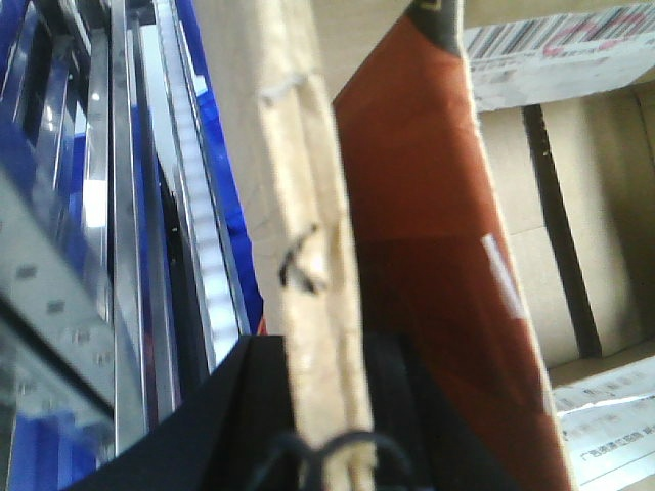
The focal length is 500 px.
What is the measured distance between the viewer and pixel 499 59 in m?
0.23

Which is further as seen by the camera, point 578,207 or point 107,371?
point 107,371

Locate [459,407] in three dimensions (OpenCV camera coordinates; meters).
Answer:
(0.037, 0.048, 0.133)

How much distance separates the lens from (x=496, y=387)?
114 millimetres

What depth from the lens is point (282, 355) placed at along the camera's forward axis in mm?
93

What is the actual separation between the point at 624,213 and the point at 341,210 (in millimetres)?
289

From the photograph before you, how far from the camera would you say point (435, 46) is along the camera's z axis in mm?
105

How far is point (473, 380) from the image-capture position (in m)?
0.12

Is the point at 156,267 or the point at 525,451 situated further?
the point at 156,267

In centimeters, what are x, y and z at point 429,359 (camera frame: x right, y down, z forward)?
(3.3, 4.0, 15.0)

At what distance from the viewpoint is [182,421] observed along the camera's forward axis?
0.07 meters

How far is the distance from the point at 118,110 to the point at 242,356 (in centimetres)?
62.7

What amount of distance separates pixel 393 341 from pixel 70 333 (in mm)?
356

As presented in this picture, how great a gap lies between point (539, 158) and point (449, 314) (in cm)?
20.8

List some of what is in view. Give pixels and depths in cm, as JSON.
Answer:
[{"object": "cardboard box", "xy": [307, 153], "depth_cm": 7.2}]

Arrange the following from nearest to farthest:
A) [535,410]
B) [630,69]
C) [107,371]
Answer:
[535,410] < [630,69] < [107,371]

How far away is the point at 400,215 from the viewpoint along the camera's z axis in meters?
0.13

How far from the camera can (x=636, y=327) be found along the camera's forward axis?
0.969 feet
